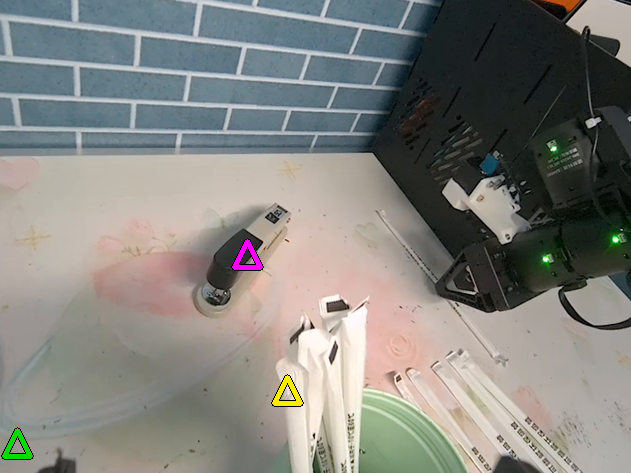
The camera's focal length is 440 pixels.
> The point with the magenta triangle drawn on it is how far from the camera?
41.5 cm.
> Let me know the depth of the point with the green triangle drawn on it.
30.1 cm.
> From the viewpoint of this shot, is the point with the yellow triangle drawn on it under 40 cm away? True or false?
True.
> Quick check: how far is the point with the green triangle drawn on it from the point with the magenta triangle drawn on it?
22.0 cm.
